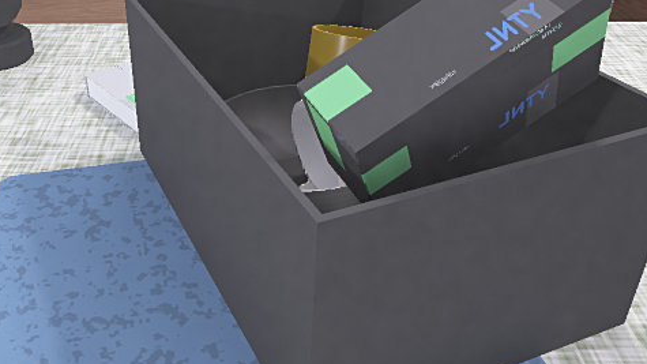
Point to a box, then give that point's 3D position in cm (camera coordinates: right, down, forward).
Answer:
(462,68), at (7.3, -6.0, 38.2)

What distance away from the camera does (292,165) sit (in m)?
0.691

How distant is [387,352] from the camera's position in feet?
1.408

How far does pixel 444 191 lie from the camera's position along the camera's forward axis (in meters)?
0.378

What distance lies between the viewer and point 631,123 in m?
0.491

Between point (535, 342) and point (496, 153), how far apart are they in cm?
17.6

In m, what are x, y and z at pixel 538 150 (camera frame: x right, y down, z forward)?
(0.166, -0.025, 0.573)

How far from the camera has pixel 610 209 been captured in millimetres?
461

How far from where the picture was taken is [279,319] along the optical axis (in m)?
0.430

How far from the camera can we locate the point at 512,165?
399 millimetres

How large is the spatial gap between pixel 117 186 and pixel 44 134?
14.2 cm

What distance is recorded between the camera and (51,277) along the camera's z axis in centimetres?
54.7

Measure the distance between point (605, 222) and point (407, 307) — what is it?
14.4cm

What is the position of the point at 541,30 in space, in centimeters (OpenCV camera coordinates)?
(11.5, -8.1, 38.6)
